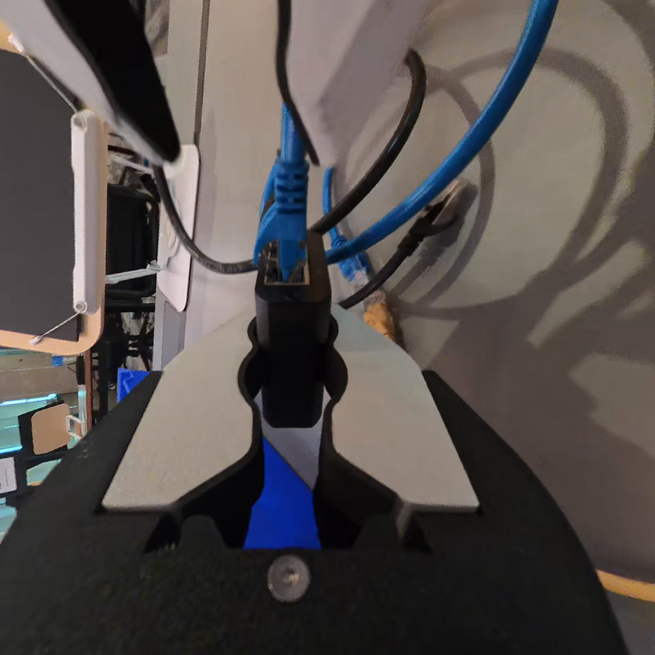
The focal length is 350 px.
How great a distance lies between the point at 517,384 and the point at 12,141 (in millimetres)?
485

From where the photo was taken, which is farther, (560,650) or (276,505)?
(276,505)

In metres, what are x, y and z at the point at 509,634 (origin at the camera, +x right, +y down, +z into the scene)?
(0.023, 0.039, 0.045)

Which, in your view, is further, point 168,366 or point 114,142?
point 114,142

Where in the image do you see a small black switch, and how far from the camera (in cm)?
(293, 376), 10.4 cm

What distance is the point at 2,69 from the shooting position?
309mm

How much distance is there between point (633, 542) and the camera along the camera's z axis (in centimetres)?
12.8

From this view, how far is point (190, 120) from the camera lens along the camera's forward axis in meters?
0.45

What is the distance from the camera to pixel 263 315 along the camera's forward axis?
0.304 ft

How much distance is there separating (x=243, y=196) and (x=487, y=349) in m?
0.28

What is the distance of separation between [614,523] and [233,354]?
147 mm

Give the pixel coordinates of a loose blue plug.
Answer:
(350,269)

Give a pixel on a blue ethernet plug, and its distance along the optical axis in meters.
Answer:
[286, 211], 0.087 meters

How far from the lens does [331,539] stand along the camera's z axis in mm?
230

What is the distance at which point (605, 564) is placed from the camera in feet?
0.44

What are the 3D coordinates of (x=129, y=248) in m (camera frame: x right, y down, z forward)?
(-0.949, -0.374, 1.570)

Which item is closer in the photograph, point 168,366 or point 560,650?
point 560,650

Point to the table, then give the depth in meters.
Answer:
[551,416], 0.146 meters

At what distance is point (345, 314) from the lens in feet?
0.39

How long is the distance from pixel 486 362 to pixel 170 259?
0.50 metres

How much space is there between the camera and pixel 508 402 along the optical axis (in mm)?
158
